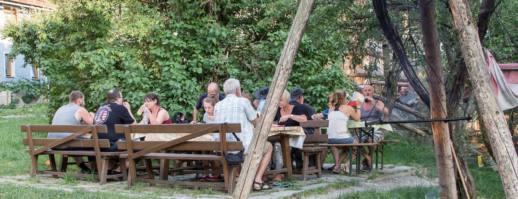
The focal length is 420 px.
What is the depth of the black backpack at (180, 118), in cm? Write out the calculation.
Edge pixels: (171, 120), (191, 120)
True size ≈ 32.9 cm
Apparent size = 191 - 171 = 20 px
Depth = focal length * true size / apparent size = 420 * 32.9 / 20 = 690.9 cm
